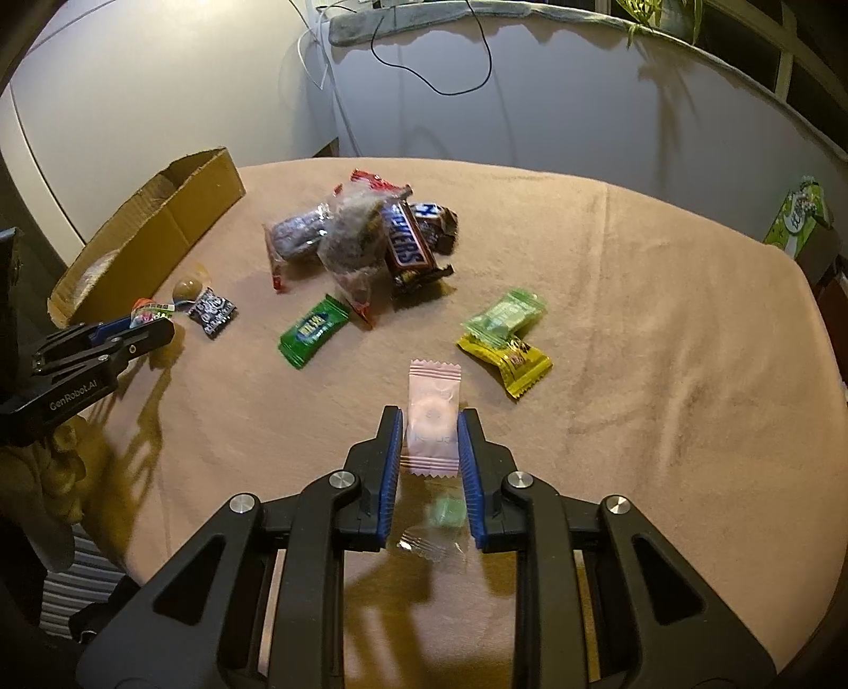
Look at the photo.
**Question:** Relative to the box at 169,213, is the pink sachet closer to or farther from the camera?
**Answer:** closer

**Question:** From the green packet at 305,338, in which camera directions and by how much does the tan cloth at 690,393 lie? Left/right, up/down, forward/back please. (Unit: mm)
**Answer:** 212 right, 30 down, 46 back

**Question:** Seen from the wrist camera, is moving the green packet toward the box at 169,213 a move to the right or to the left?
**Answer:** left

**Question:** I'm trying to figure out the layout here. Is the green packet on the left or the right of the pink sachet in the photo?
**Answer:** left

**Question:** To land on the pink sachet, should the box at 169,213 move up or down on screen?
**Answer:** down

